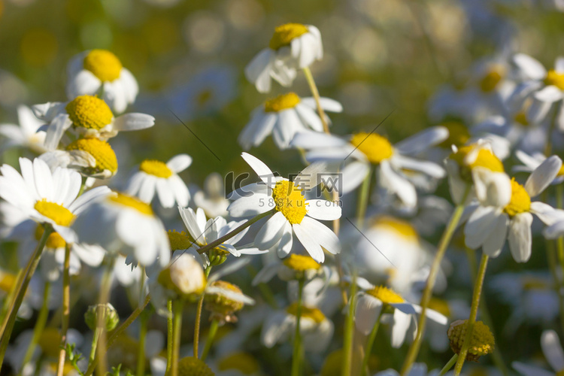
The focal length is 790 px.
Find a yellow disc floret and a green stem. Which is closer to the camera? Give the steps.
Yellow disc floret: at (97, 153), depth ~ 17.5 cm
Green stem: at (233, 232), depth ~ 15.3 cm
Compare the depths: 15.3 < 17.5
Answer: green stem
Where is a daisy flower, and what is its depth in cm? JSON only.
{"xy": [377, 158], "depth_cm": 17.0}
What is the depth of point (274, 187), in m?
0.17
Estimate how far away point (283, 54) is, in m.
0.21
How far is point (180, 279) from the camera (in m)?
0.14
